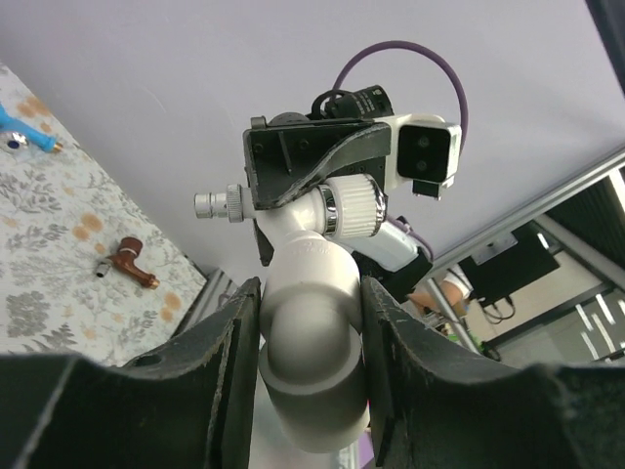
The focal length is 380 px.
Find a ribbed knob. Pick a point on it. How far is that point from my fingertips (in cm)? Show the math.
Where the fingertips would meet: at (313, 286), depth ≈ 14.9 cm
Ribbed knob: at (358, 197), depth ≈ 22.0 cm
Forward = object depth - fingertip depth = 22.0 - 14.9 = 7.1 cm
Right of the fingertips ≈ 2.5 cm
Down from the fingertips ≈ -4.1 cm
Total distance = √(forward² + right² + down²) = √(7.1² + 2.5² + (-4.1)²) = 8.6 cm
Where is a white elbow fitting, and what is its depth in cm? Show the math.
Pixel: (311, 366)
Opposite edges: (264, 345), (359, 338)
Apparent span = √((359 - 264)² + (345 - 338)²) = 95 px
Real span ≈ 3.1 cm
Depth = focal length · real span / apparent span = 380 · 3.1 / 95 = 12.4 cm
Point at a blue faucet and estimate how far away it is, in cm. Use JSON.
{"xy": [14, 126], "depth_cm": 61.7}
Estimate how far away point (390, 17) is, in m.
0.710
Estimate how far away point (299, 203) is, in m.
0.216
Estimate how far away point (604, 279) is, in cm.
429.3
